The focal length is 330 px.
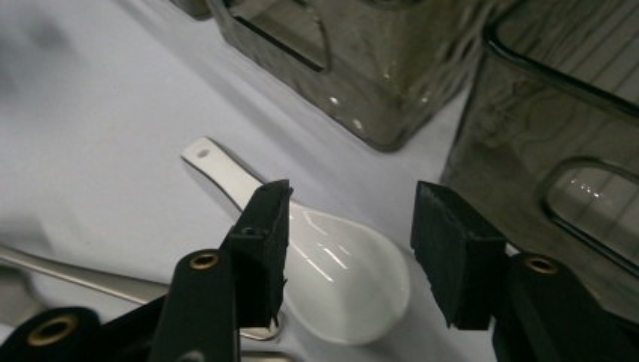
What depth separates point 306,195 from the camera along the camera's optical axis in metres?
0.153

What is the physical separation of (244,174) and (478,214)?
116 millimetres

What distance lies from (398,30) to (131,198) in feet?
0.485

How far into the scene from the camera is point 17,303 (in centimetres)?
14.3

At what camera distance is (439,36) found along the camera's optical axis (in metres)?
0.119

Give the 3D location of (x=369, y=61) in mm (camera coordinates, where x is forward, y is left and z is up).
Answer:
(120, -19, 44)

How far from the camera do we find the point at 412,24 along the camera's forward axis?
0.340 ft

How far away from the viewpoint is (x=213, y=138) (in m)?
0.180

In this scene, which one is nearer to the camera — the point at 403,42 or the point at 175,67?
the point at 403,42

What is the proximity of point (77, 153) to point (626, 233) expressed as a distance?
26.7 cm

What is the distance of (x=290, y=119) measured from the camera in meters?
0.178

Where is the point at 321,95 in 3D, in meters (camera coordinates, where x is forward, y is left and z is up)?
(0.163, -0.001, 0.042)

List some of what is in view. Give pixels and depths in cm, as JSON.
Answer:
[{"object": "spoon bowl", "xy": [347, 278], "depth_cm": 10.6}]

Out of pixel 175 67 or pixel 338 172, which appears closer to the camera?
pixel 338 172

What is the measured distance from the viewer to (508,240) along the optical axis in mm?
126

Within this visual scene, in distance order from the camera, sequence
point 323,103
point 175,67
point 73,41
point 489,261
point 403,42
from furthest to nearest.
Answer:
point 73,41, point 175,67, point 323,103, point 403,42, point 489,261

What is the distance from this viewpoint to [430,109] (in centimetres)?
15.5

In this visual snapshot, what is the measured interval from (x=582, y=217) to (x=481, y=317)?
0.297 feet
